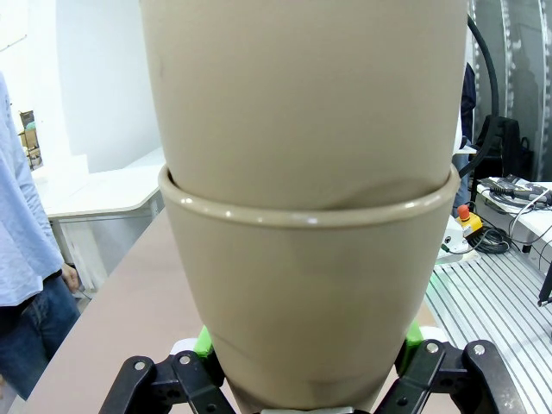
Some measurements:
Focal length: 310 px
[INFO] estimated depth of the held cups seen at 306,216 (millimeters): 59
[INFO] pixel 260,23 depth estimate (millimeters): 44
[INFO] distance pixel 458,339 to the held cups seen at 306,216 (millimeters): 653
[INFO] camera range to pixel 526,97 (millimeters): 2356
